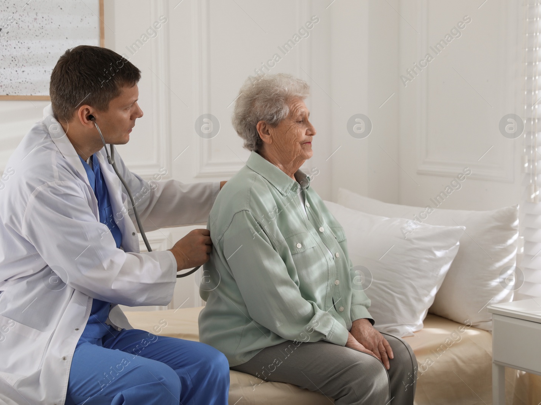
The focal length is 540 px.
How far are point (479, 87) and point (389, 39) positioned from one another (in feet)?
1.95

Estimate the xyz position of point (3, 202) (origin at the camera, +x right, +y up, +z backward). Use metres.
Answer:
(-0.68, 0.00, -1.40)

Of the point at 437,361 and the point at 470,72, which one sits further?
the point at 470,72

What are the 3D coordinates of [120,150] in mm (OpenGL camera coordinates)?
(-690, 242, -2500)

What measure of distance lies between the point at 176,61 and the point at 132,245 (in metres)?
1.23

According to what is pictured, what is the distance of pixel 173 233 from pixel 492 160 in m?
1.50

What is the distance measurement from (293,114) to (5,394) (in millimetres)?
1123

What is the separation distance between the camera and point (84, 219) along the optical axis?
141cm

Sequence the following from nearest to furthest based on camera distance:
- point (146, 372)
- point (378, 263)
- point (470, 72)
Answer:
point (146, 372) → point (378, 263) → point (470, 72)

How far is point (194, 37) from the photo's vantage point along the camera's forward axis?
2602 millimetres

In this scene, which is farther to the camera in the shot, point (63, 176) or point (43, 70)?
point (43, 70)

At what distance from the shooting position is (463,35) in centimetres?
237

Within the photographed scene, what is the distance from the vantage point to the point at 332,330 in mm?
1575

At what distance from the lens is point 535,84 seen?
2104 mm

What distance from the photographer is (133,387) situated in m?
1.31

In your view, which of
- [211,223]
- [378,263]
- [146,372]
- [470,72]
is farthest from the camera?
[470,72]

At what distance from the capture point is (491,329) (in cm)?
199

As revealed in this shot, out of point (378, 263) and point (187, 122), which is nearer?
point (378, 263)

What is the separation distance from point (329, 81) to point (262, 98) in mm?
1304

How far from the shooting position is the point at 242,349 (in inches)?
63.0

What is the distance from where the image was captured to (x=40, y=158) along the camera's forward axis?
1414mm

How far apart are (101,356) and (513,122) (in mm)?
1791

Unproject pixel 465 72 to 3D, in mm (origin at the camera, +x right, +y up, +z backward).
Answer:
(867, 578, -2374)
